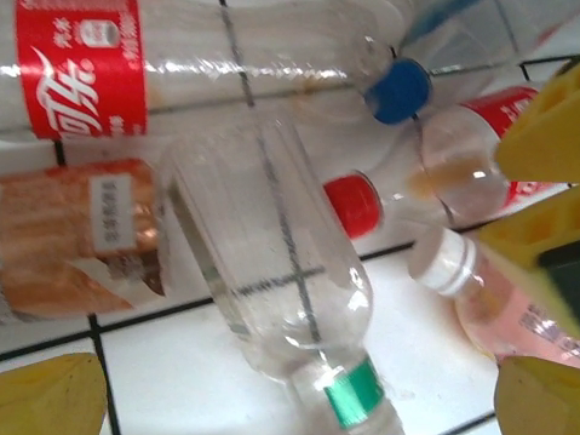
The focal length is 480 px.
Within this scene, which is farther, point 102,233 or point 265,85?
point 265,85

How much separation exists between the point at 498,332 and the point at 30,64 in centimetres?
23.3

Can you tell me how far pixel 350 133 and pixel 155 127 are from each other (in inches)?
4.26

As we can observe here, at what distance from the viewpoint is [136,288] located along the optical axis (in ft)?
0.588

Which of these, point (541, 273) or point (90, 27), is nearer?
point (541, 273)

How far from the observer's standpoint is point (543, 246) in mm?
122

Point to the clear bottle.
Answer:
(271, 262)

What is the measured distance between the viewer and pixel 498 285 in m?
0.226

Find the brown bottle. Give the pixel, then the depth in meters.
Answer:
(17, 238), 0.160 meters

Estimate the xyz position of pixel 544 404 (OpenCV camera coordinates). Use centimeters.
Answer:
(4.1, 3.0, 7.8)

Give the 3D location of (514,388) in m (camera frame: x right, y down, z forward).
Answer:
(0.041, 0.031, 0.088)

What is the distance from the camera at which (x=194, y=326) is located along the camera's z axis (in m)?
0.227

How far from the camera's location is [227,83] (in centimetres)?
23.8

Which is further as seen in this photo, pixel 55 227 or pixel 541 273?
pixel 55 227

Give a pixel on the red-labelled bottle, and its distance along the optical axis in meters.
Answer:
(150, 62), 0.195 meters

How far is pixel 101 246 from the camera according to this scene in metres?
0.166

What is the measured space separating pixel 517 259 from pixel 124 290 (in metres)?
0.133

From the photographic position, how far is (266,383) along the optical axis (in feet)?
0.758

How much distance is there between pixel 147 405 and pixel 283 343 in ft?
0.251

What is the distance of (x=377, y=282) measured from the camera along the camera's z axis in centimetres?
25.9
